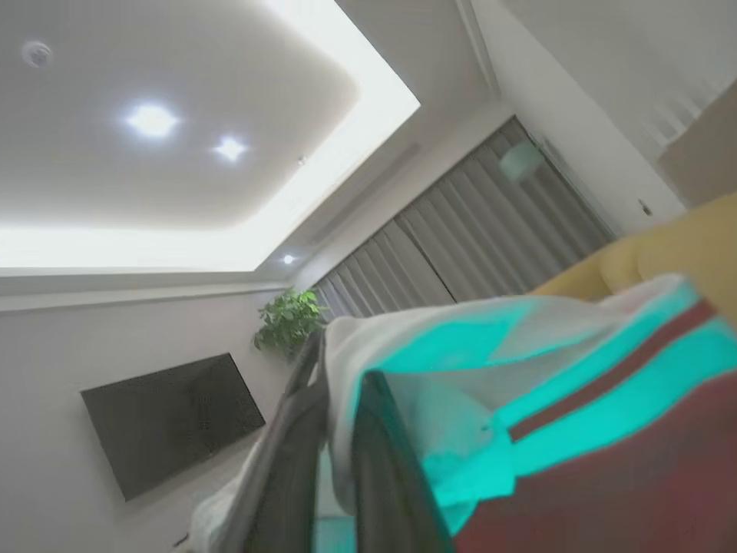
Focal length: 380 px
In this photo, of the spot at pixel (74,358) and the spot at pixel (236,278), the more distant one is the spot at pixel (236,278).
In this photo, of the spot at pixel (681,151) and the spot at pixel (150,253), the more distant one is the spot at pixel (150,253).
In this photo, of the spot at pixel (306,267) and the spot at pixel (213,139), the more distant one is the spot at pixel (306,267).
